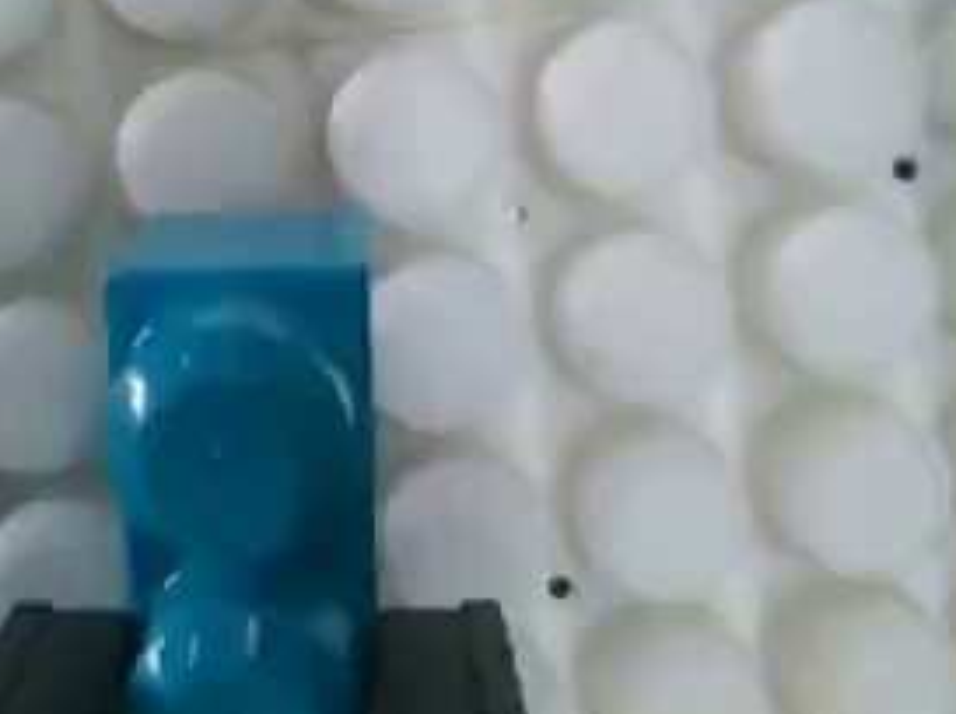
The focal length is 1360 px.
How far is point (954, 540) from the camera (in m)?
0.218
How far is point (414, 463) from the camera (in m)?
0.212
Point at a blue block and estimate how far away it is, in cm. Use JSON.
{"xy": [229, 673], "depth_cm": 12.8}
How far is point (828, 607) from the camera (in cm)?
21.4
